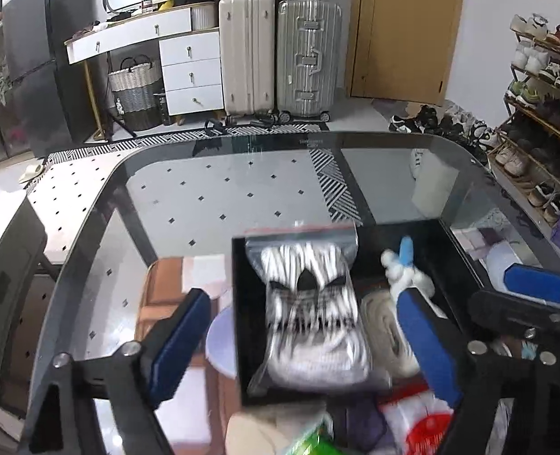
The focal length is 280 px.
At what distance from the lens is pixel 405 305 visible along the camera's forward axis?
10.5cm

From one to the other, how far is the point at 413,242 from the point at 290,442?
189mm

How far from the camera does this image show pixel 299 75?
133.5 centimetres

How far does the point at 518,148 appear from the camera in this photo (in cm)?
106.5

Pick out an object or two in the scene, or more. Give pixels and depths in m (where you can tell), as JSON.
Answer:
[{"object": "glass table", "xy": [226, 196]}, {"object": "black box", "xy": [445, 241], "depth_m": 0.196}]

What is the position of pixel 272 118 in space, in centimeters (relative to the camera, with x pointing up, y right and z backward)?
(62.5, -5.1, -149.7)

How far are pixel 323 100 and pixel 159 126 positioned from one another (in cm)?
103.8

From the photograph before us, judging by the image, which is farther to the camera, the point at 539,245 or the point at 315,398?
the point at 539,245

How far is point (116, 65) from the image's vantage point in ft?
4.916

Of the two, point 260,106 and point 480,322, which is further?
point 260,106

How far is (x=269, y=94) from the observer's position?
1.430 m

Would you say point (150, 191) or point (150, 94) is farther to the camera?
point (150, 94)

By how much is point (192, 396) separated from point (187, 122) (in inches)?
65.08

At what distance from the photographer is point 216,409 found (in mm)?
168

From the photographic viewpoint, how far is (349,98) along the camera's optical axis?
6.237 ft

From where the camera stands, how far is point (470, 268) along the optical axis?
0.552ft

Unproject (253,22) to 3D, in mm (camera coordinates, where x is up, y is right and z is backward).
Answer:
(1035, -162, -1114)

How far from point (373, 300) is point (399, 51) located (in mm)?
2160
